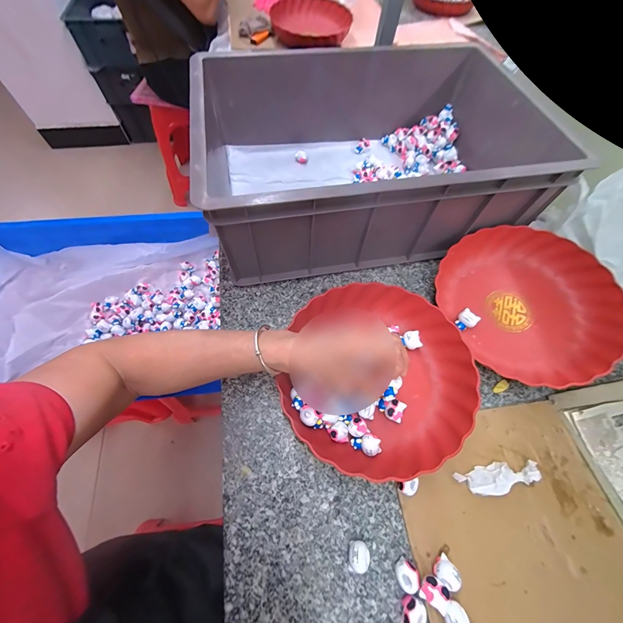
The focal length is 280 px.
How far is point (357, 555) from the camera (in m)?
0.287
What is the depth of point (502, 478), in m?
0.319
